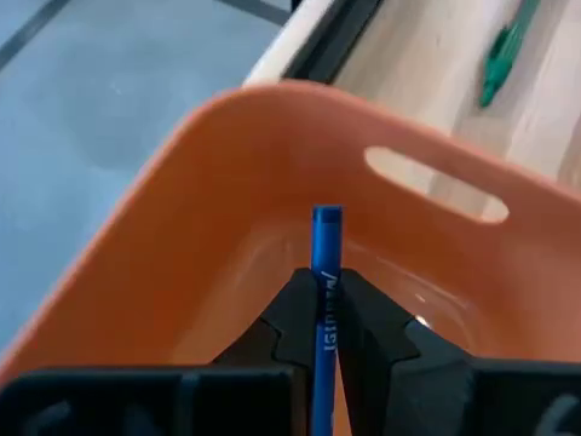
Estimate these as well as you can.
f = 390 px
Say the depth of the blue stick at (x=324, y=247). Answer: 9.9 centimetres.
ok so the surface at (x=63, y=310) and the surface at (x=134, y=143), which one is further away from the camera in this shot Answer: The surface at (x=134, y=143).
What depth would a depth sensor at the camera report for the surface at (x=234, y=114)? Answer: 11.9 centimetres.
